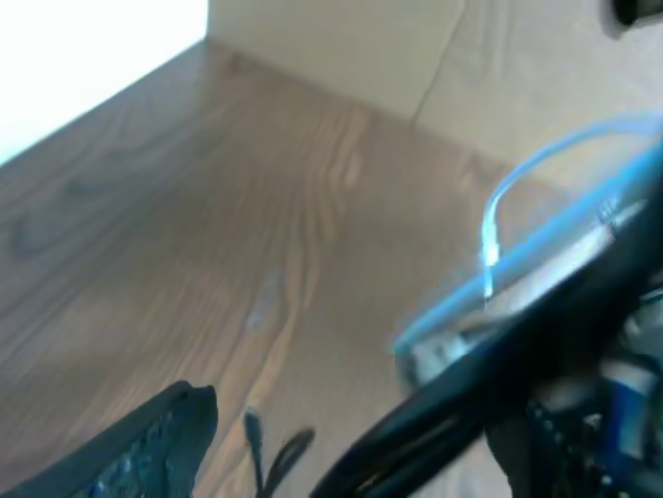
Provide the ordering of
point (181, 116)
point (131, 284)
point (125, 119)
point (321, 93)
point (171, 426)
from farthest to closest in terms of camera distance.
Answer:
1. point (321, 93)
2. point (181, 116)
3. point (125, 119)
4. point (131, 284)
5. point (171, 426)

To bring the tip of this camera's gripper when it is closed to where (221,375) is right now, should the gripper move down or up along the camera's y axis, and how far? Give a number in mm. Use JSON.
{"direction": "down", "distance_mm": 75}

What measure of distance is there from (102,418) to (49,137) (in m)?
0.354

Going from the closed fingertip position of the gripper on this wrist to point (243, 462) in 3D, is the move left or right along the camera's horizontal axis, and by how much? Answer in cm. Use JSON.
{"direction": "left", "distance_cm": 7.1}

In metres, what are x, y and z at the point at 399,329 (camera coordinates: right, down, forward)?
(0.074, 0.087, 0.482)

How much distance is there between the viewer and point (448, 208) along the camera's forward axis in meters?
0.675

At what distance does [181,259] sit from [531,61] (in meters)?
0.622

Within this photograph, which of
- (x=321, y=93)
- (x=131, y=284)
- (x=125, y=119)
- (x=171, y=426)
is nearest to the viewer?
(x=171, y=426)

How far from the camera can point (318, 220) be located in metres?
0.567

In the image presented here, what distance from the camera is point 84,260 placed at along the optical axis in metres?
0.430

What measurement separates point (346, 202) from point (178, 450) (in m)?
0.537

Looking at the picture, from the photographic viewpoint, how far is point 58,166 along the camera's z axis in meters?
0.504

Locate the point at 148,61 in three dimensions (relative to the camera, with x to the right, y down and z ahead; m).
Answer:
(-0.273, -0.280, 0.682)

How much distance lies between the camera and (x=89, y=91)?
578 millimetres

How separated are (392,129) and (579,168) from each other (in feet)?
1.156

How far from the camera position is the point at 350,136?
29.07 inches

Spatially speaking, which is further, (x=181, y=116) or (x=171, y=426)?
(x=181, y=116)

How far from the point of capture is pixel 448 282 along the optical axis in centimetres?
55.9

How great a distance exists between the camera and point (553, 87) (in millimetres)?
725

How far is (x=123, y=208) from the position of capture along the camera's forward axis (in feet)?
1.605

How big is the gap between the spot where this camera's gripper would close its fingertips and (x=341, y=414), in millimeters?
322

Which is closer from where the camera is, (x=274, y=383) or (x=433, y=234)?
(x=274, y=383)

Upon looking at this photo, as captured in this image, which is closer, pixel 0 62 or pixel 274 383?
pixel 274 383

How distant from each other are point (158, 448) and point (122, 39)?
654mm

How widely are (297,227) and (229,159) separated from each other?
0.463 feet

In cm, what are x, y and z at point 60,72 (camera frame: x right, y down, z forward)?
(-30.4, -19.8, 51.5)

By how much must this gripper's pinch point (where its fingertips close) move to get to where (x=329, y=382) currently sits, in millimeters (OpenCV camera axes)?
(-5, 89, 320)
